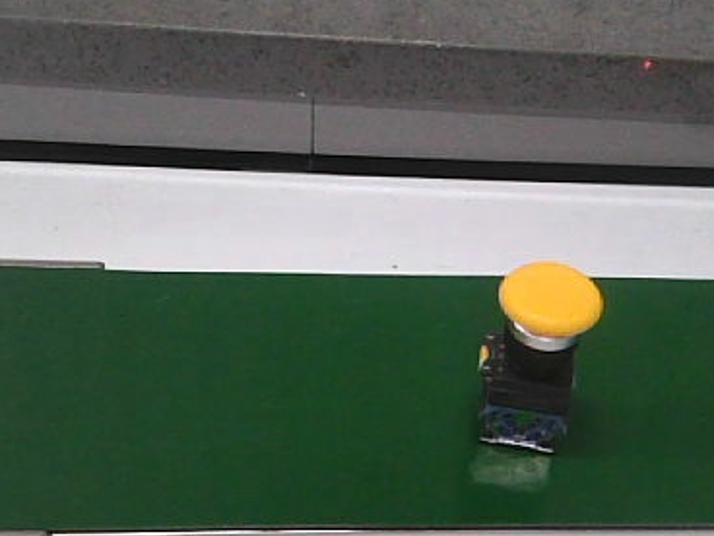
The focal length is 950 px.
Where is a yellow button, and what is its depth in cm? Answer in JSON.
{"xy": [550, 298], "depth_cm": 35.2}
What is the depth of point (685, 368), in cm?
43.2
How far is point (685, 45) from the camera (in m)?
0.58
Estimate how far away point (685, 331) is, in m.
0.45
